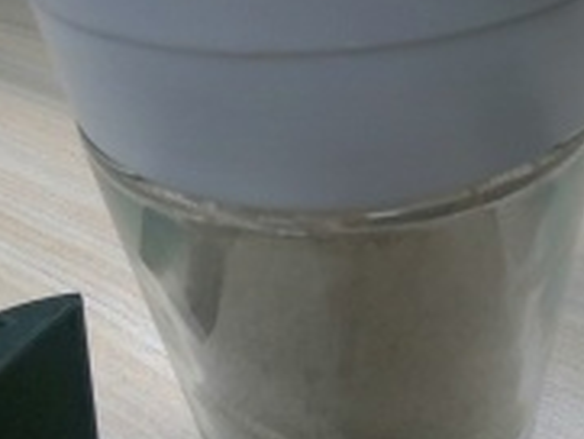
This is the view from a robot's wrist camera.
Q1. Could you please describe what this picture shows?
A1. A close, slightly blurry view of a clear container with a smooth grey upper part, standing on a light wood-grain surface, with part of a dark object at the lower left.

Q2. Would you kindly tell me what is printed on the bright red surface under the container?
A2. The surface isn't red; it's light wood-grain.

Q3. Work out how far the white cap at pixel (343, 91) is from the camera's viewpoint. Measure in millimeters. Number only.
A3. 58

Q4. Find the distance between pixel (508, 372) and pixel (482, 298). Measure in millimeters. Number only.
A4. 18

Q5. what is distance of pixel (298, 369) to the camera
Measure in millimeters. Number only.
A5. 82

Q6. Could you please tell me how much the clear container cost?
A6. I can't tell its price from a photo.

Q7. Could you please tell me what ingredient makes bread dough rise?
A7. Usually yeast.

